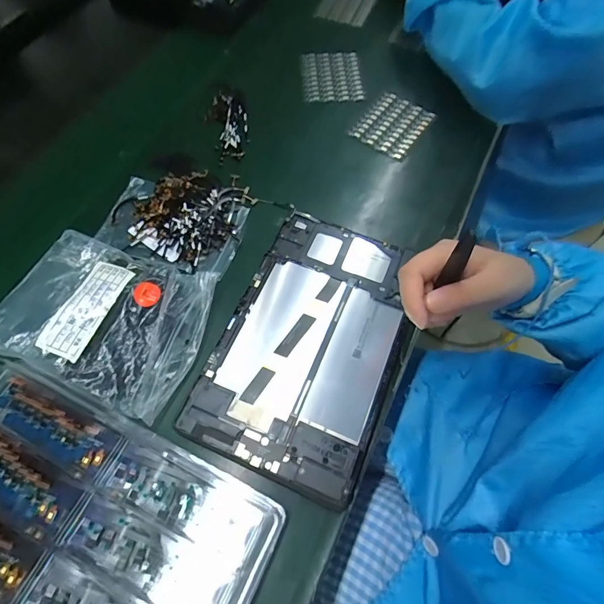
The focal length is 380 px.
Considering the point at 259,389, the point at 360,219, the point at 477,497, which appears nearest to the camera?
the point at 259,389

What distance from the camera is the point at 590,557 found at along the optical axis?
24.0 centimetres

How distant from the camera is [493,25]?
0.453m

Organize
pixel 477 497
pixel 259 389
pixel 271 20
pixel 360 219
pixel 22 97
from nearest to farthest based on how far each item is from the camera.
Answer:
pixel 259 389, pixel 477 497, pixel 360 219, pixel 271 20, pixel 22 97

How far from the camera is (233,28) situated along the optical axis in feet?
1.878

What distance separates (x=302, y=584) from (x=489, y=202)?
2.134 ft

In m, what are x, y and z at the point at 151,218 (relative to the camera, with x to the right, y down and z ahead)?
(-0.167, -0.093, 0.426)

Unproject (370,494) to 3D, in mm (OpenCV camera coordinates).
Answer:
(88, 249, 497)

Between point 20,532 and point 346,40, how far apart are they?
733 millimetres

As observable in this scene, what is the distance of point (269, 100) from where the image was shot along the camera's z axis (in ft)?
1.718

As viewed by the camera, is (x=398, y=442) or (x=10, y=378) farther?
(x=398, y=442)

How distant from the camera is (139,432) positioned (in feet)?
1.042

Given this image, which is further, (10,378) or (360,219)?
(360,219)

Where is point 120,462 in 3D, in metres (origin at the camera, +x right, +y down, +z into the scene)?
(-0.141, 0.125, 0.298)

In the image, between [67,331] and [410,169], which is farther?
[410,169]

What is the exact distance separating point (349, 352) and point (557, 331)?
17.1cm

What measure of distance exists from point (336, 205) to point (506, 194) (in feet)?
1.290

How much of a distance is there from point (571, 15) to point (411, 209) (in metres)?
0.234

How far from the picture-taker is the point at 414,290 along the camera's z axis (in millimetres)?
254

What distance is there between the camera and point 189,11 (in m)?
0.594

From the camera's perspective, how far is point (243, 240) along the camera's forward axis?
1.355ft

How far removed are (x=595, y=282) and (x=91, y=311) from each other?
0.429m

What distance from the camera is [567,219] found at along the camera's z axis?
75.0 centimetres
